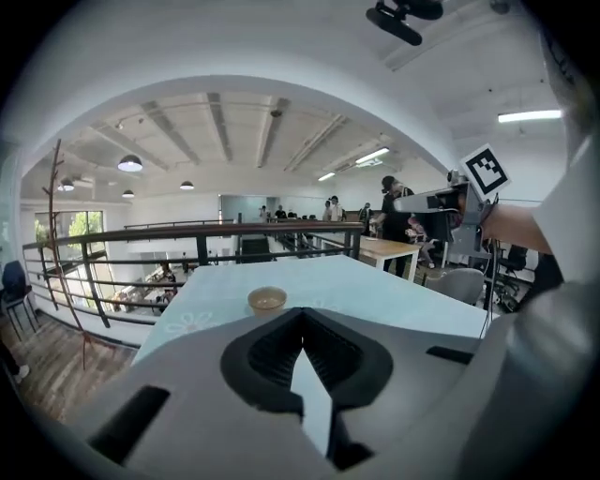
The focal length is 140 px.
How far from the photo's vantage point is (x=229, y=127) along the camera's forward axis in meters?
3.163

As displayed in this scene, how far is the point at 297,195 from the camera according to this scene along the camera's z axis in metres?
5.815

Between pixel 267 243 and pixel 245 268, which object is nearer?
pixel 245 268

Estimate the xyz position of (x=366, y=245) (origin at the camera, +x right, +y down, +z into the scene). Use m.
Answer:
(0.757, 0.051, 1.539)

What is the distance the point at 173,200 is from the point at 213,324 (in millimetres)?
6471

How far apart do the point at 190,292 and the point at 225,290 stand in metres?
0.141

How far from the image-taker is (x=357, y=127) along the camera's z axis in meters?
2.908

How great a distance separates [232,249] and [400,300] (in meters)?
4.338

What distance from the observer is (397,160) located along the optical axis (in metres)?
3.847

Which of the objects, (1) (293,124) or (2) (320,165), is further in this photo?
(2) (320,165)

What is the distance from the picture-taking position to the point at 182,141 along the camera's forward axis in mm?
3076

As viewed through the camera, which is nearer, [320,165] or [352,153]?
[352,153]

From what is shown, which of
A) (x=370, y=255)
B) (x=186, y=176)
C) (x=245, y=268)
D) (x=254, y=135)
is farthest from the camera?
(x=186, y=176)

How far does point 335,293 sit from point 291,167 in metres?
5.872

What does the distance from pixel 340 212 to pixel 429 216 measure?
3399 millimetres

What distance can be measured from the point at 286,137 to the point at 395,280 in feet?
15.366

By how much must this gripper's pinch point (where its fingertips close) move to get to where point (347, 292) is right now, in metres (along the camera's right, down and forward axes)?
(0.176, 0.146, 0.409)

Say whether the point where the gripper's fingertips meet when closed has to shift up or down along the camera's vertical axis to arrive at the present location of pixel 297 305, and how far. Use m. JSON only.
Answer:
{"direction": "down", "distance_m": 0.157}

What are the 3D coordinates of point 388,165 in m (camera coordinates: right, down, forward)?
(2.826, -2.408, 3.795)

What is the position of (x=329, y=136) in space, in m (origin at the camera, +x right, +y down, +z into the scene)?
(0.838, -2.966, 3.458)

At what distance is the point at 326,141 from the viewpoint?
3714mm

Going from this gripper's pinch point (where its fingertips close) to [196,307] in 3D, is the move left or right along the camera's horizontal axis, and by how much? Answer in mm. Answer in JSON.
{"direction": "left", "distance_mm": 344}

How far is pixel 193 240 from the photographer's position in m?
4.931

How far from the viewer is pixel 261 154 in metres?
4.479

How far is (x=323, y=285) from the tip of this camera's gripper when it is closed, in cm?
49.7

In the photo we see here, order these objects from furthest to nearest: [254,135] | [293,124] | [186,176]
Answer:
1. [186,176]
2. [254,135]
3. [293,124]

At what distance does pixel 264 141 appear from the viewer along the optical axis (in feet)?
12.237
